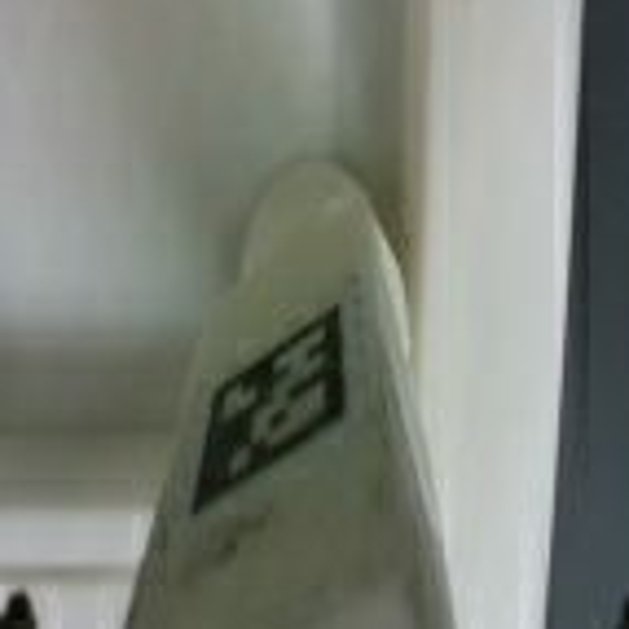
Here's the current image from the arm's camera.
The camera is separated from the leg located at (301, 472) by 77 millimetres.
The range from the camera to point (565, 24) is 125 millimetres.
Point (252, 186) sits 153 millimetres from the camera.
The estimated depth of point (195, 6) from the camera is 146 millimetres.
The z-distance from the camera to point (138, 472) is 143 millimetres.
